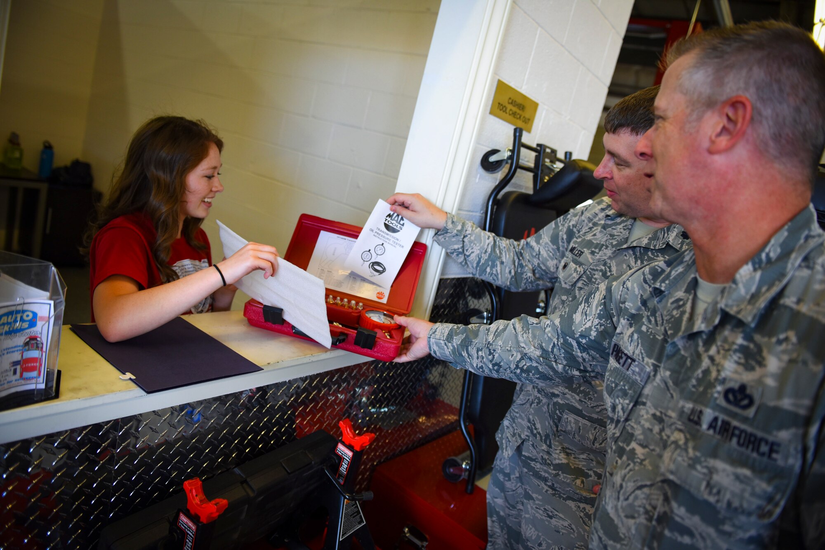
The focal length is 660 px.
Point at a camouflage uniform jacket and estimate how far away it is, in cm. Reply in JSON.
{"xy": [568, 279], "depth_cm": 159.6}
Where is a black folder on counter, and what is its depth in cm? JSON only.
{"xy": [168, 355], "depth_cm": 132.4}
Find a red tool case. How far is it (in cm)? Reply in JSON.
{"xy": [337, 311], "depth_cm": 155.3}
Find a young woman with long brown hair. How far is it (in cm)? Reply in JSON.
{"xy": [163, 233], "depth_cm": 165.1}
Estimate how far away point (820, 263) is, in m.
0.917
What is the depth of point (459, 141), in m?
1.733
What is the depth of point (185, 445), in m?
1.358
